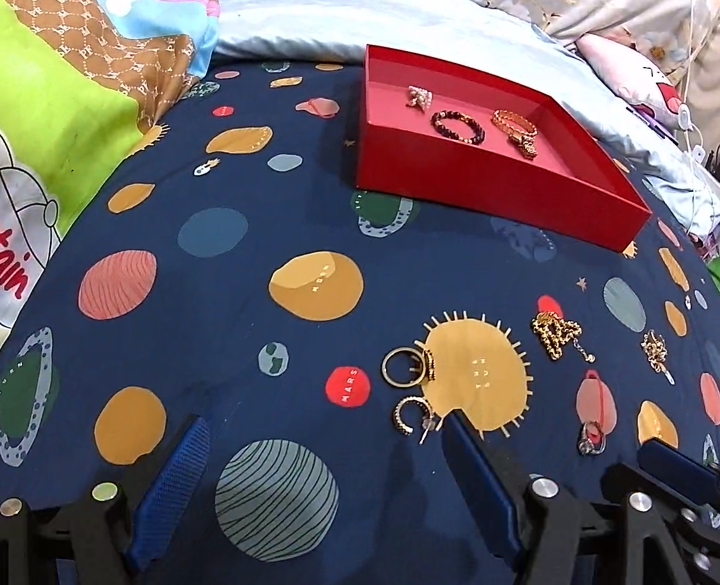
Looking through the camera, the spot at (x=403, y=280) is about 20 cm away.
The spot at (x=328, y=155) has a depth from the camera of 26 cm.
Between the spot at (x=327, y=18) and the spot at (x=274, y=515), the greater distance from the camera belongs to the spot at (x=327, y=18).
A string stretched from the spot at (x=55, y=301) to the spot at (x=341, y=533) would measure 19 cm.
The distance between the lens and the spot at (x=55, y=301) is 15 cm.
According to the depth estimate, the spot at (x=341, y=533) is 11 cm from the camera.
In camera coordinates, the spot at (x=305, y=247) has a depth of 20 cm.
